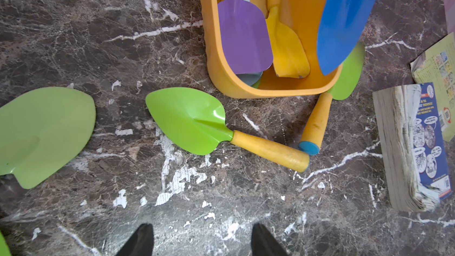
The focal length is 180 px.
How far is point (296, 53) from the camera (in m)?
0.254
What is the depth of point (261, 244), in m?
0.080
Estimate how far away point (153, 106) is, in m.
0.200
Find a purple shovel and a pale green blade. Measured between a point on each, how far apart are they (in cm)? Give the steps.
Purple shovel: at (246, 43), depth ≈ 22.1 cm
Pale green blade: at (342, 89), depth ≈ 29.7 cm
Difference in the image plane ≈ 17.9 cm
Depth difference = 29.7 - 22.1 = 7.6 cm
Total distance = √(difference in the image plane² + depth difference²) = √(17.9² + 7.6²) = 19.4 cm
